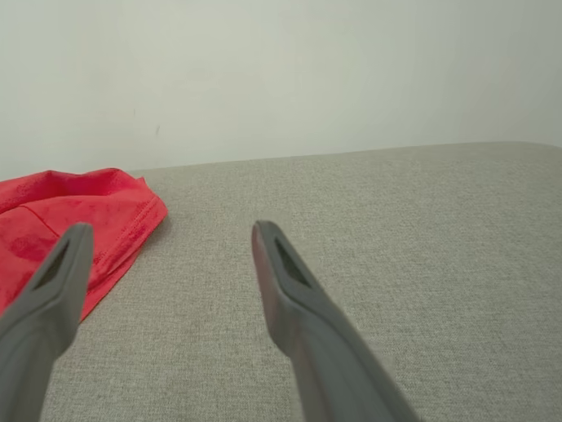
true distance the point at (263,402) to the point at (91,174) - 22 cm
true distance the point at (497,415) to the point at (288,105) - 51 cm
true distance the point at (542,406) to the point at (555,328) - 5 cm
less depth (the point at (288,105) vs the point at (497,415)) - The point at (497,415)
